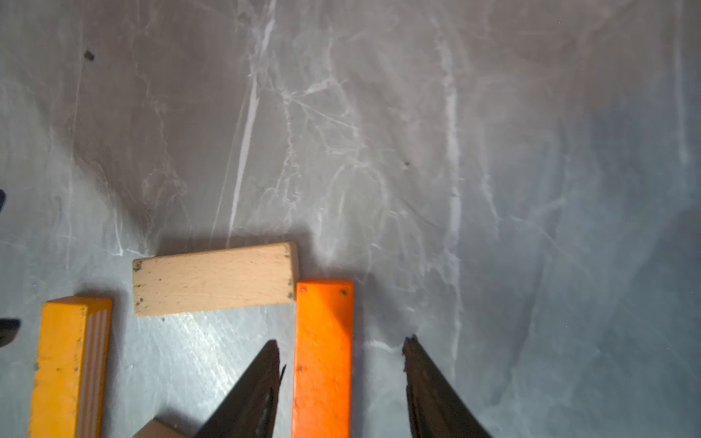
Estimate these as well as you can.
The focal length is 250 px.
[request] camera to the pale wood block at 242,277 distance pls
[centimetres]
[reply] Approximately 13.3 cm
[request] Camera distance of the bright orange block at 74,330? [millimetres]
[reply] Approximately 136 mm
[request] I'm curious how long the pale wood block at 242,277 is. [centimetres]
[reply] Approximately 9.1 cm
